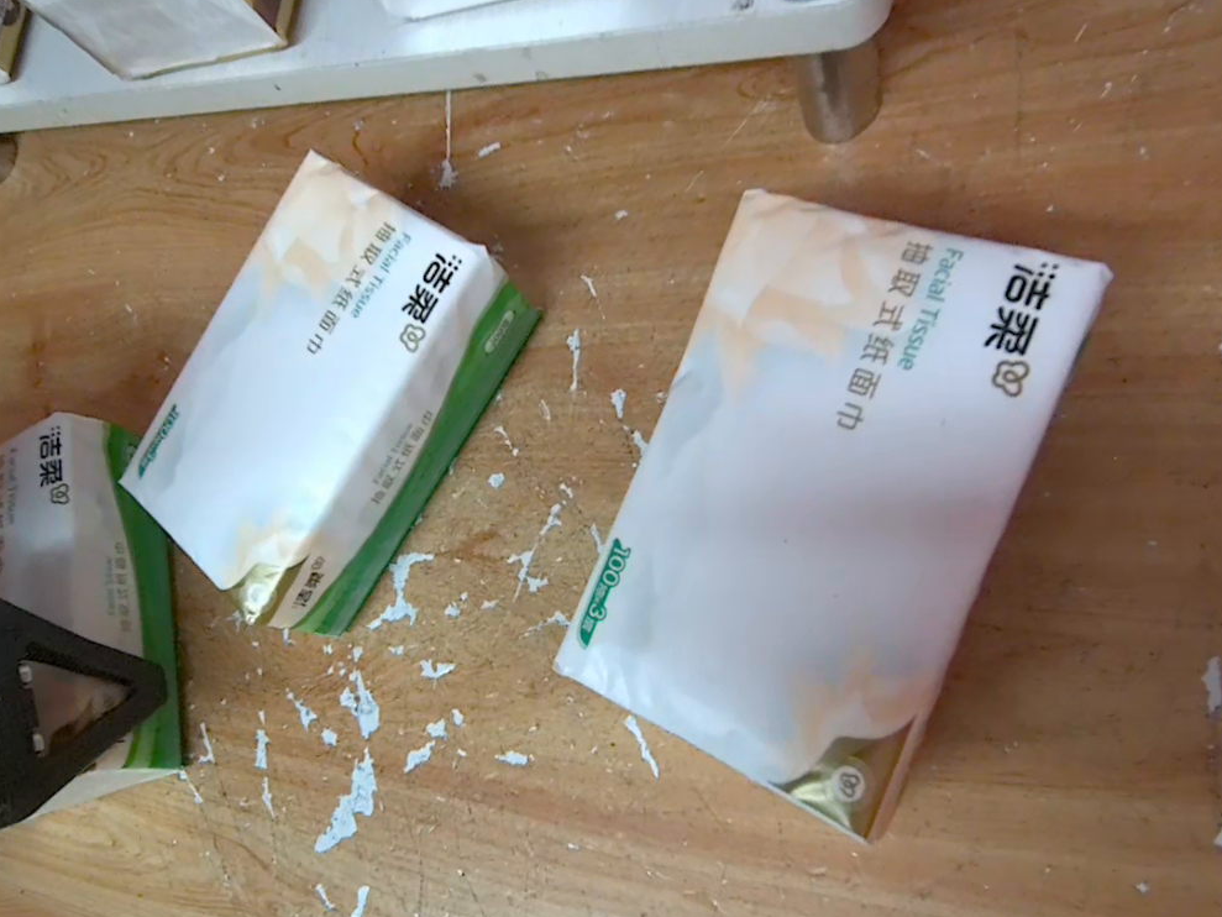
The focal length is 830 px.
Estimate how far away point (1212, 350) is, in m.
0.22
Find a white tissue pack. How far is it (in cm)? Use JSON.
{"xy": [880, 347], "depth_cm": 19.9}
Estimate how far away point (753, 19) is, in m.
0.22
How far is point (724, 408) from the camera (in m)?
0.21
